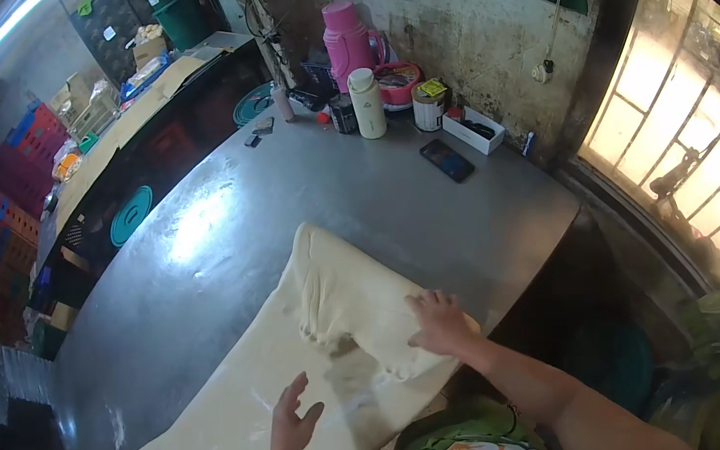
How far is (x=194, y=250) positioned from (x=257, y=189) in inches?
11.71

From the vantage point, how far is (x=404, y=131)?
96.1 cm

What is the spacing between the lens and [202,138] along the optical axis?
1.813 meters

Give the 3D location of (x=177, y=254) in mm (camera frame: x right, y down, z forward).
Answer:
(-636, 89, 900)

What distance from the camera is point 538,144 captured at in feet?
2.399

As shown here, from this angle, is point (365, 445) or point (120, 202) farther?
point (120, 202)

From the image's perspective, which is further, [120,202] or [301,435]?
[120,202]

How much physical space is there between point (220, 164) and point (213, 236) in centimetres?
32.3

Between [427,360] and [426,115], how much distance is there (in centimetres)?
70.7

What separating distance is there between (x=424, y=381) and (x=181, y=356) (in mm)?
698

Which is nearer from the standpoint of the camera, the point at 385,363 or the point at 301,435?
the point at 301,435

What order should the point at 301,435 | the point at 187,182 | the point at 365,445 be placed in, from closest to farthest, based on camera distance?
the point at 301,435, the point at 365,445, the point at 187,182

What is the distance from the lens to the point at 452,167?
0.792 meters

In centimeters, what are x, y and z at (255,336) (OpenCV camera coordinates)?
(-26.4, 27.1, 67.7)

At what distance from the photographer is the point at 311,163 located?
97.3cm

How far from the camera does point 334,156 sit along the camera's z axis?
97.9 centimetres

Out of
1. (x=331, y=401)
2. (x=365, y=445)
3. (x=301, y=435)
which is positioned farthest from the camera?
(x=331, y=401)

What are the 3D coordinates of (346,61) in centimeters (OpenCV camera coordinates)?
(-5.3, -54.1, 89.2)

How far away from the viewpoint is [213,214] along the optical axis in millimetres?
945

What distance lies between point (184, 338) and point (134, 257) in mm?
461

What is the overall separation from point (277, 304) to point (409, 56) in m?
0.875

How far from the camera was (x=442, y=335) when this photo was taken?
0.491m

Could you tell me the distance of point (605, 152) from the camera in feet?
4.027
